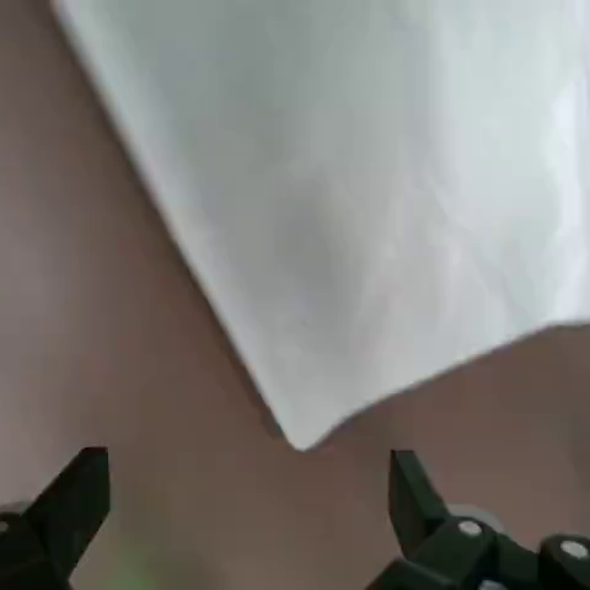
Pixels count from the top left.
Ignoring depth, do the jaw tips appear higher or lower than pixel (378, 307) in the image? lower
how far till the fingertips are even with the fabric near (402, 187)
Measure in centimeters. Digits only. 23.7
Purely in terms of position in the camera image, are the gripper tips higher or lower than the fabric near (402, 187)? lower
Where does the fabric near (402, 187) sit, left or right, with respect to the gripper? right
